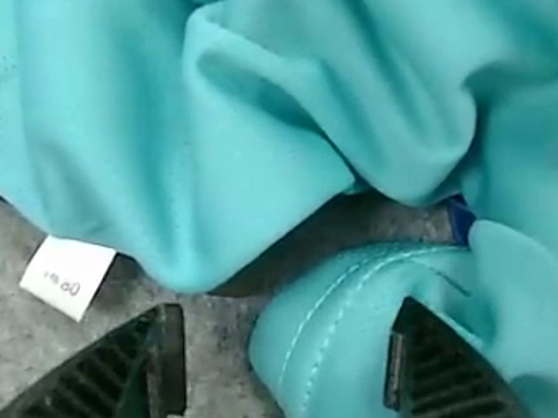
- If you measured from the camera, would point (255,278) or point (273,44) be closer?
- Point (273,44).
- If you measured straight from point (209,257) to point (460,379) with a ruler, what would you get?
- 3.9 cm.
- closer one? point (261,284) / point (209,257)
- Point (209,257).
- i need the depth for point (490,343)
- 11.9 cm.
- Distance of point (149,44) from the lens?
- 11.9 cm.
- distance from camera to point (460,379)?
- 10.7 cm.
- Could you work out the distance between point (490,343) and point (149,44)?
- 7.2 cm.
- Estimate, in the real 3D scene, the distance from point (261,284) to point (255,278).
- 0.2 cm.
